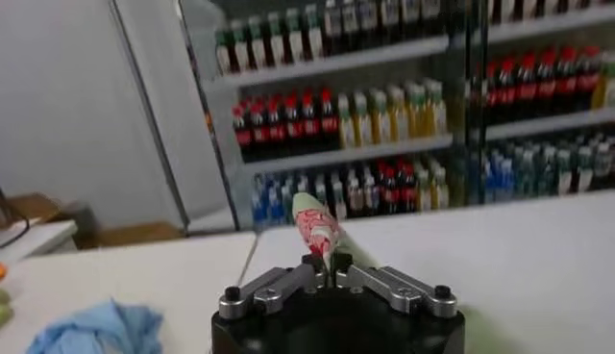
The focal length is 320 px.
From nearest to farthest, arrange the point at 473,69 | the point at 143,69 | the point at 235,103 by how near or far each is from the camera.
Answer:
the point at 473,69 → the point at 235,103 → the point at 143,69

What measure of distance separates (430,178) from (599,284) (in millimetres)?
991

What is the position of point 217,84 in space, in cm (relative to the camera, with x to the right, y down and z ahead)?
(-35.1, -38.1, 123.4)

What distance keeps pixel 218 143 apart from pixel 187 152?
2.840ft

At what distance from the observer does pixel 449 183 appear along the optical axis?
135.3cm

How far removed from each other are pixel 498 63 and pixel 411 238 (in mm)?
1058

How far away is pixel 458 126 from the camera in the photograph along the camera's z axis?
1186 mm

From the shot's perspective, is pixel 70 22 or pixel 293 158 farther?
pixel 70 22

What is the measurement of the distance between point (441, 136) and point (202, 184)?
1.484m

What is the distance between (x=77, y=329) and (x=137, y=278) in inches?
6.52

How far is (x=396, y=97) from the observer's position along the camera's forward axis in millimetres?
1231

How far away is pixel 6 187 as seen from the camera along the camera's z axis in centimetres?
213.3

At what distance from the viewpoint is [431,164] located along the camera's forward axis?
1394 mm

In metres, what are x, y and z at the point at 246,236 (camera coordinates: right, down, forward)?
(-0.121, 0.107, 0.629)

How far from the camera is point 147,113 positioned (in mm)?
1884

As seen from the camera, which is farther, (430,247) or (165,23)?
(165,23)

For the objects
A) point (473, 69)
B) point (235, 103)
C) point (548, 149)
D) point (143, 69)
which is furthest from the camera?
point (143, 69)

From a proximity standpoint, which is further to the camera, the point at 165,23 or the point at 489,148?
the point at 165,23

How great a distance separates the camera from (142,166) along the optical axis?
205.2 cm

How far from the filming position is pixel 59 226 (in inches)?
72.26

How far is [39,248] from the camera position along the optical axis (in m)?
1.617

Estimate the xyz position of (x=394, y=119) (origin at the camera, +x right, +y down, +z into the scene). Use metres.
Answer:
(0.343, -0.246, 1.251)

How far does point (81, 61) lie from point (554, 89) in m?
2.354
